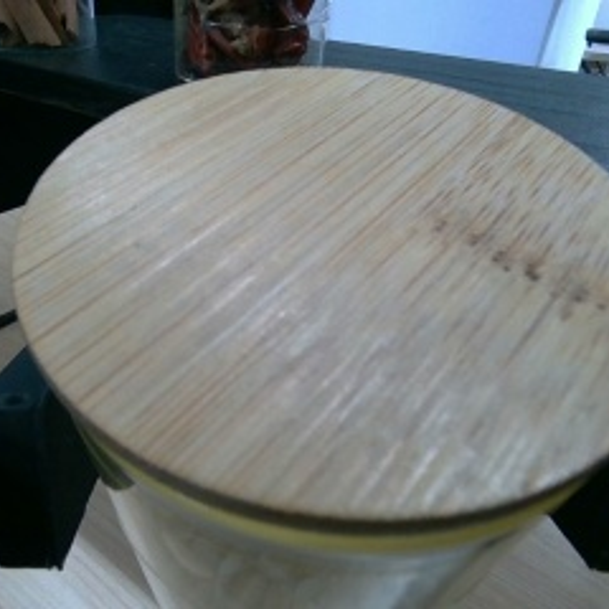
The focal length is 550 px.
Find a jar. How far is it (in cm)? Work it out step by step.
Position in the image: (237, 34)
Endpoints: (176, 40), (323, 40)
Size in pixels = 323 - 176 = 147 px
Real size ≈ 6.0 cm
Distance from the camera = focal length · real size / size in pixels = 550 · 6.0 / 147 = 22.4 cm
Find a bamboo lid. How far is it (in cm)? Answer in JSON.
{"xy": [346, 290], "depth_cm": 4.6}
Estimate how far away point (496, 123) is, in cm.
6.5
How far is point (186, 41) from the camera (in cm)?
21.9
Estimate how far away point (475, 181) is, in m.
0.057
